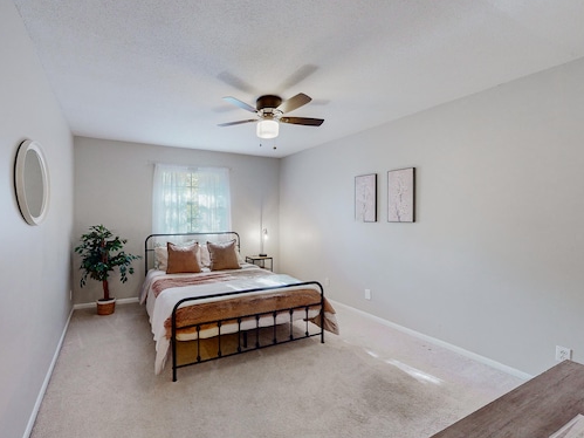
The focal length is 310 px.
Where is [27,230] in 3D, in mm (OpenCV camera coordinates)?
(-1687, 72, 1833)

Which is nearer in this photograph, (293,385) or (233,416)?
(233,416)

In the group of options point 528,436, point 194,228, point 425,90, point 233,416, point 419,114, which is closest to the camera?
point 528,436

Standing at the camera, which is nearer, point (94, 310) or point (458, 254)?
point (458, 254)

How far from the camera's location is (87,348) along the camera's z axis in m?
2.96

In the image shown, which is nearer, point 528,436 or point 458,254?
point 528,436

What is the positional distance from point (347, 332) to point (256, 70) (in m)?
2.90

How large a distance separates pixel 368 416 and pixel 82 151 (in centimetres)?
480

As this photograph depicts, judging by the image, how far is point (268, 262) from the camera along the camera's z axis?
595 centimetres

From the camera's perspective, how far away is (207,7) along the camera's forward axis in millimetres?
1801

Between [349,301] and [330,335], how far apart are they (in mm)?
1019

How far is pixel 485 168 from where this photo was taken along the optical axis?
3063mm

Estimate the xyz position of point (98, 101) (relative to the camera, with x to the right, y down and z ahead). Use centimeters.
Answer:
(-198, -120, 305)

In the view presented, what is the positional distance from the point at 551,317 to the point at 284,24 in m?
3.00

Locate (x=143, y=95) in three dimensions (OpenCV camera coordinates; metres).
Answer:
(-1.45, -1.20, 2.94)

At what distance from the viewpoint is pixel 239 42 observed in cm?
214

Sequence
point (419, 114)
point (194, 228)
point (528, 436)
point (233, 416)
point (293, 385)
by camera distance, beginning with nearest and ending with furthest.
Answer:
point (528, 436), point (233, 416), point (293, 385), point (419, 114), point (194, 228)

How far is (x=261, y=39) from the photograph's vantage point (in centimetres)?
212

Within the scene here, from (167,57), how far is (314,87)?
1271 millimetres

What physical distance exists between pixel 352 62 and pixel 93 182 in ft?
13.0

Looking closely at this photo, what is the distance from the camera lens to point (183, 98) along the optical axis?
3.03 m

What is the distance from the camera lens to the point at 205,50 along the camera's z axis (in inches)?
87.6

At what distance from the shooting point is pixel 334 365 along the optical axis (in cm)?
280
